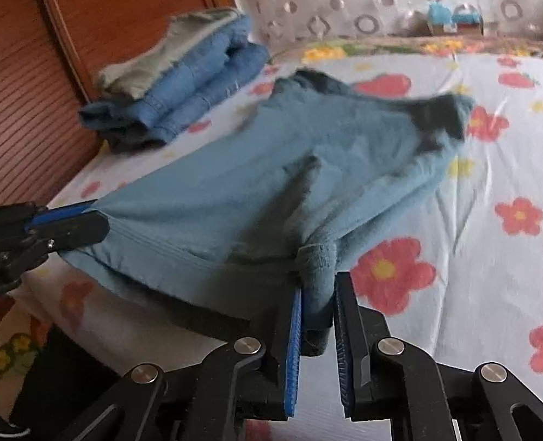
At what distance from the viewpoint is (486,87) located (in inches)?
11.45

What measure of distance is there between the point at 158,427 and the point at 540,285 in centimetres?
18.6

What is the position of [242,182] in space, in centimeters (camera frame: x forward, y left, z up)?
(25.0, 2.2, 2.8)

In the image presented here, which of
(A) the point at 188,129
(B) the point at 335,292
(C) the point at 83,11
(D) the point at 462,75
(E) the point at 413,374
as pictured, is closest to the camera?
(E) the point at 413,374

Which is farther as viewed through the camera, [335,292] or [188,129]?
[188,129]

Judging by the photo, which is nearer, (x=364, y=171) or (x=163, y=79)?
(x=364, y=171)

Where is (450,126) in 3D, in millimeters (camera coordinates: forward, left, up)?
(240, -146, 77)

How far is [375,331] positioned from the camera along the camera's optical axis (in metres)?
0.09

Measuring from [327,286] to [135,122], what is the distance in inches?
15.30

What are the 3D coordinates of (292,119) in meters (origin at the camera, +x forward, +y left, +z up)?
(0.320, -0.020, 0.100)

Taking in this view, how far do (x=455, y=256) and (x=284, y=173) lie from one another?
138 mm

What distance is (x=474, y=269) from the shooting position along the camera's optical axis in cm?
16.2

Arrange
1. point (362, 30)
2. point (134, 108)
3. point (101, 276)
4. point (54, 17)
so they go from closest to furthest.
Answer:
point (101, 276) < point (134, 108) < point (54, 17) < point (362, 30)

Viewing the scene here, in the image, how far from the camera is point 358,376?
70mm

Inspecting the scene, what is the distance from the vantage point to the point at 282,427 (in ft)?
0.46

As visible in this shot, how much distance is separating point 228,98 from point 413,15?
180.1 cm

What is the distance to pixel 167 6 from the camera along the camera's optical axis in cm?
102.6

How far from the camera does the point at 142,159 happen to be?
41.6 cm

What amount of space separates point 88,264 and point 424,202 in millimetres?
215

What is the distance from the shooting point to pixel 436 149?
0.23m

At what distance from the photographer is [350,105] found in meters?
0.31

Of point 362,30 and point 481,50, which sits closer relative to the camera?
point 481,50

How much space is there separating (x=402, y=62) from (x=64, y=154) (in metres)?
0.92
